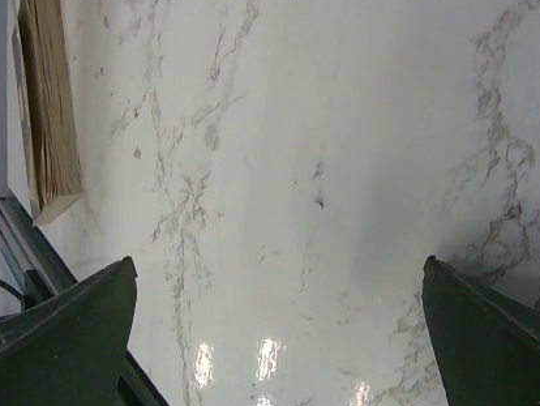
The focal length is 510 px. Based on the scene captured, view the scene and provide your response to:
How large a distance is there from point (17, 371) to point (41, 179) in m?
0.374

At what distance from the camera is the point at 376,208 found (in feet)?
0.554

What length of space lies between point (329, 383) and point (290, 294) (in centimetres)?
3.8

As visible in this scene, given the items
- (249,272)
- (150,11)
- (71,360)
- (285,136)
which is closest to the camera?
(71,360)

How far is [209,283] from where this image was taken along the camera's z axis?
26.2cm

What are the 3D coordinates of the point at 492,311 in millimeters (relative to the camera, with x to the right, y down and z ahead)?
(45, 22, 101)

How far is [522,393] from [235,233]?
165 millimetres

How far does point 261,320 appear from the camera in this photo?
227 mm

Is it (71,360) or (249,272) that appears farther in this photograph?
(249,272)

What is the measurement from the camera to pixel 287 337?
8.32 inches

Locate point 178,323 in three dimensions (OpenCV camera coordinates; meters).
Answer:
(-0.053, 0.069, 0.294)

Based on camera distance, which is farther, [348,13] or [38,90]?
[38,90]

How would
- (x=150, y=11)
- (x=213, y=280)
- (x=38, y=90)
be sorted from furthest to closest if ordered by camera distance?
(x=38, y=90) > (x=150, y=11) > (x=213, y=280)

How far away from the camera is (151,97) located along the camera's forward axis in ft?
0.998

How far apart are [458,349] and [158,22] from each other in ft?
0.807

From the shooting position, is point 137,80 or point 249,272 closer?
point 249,272

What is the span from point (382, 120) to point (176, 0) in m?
0.161

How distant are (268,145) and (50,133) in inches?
10.68

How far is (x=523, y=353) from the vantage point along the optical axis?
8.6cm

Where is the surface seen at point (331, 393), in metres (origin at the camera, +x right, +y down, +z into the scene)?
(0.023, 0.072, 0.192)

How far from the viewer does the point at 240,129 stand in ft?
0.756

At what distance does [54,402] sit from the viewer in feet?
0.321

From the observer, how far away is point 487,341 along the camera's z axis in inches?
4.02
